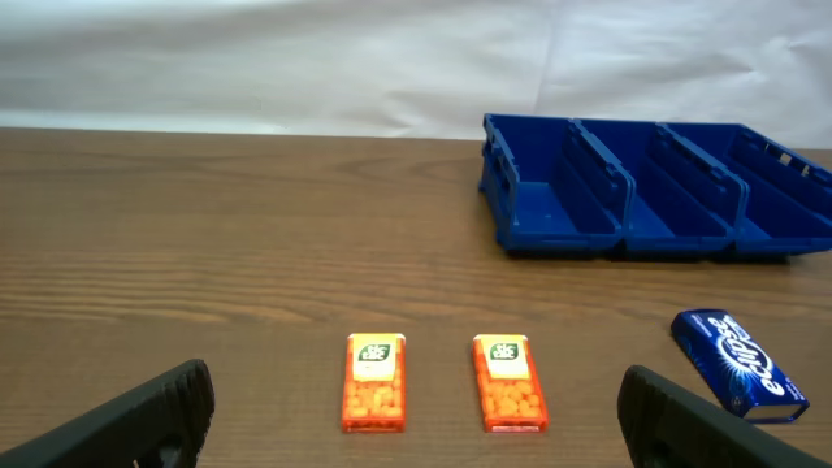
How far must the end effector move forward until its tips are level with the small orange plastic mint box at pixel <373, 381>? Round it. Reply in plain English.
Estimated 5 in.

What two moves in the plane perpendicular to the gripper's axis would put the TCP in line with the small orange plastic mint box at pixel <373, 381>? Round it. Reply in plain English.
You'd move 1 in left and 5 in down.

